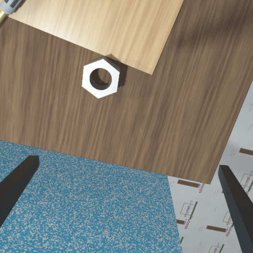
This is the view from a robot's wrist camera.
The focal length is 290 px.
What's the distance to the screwdriver from the camera position? Report lengths in cm. Just the number.
Answer:
29.1
Along the gripper frame's vertical axis, how far is the screwdriver from where the gripper points? Report lengths in cm.
Answer:
up 6.7
Can you tell how far the nut is from the camera? Report lengths in cm. Just the number.
Answer:
32.6
Say whether the arm needs to shift left or right to align with the nut.
Answer:
left
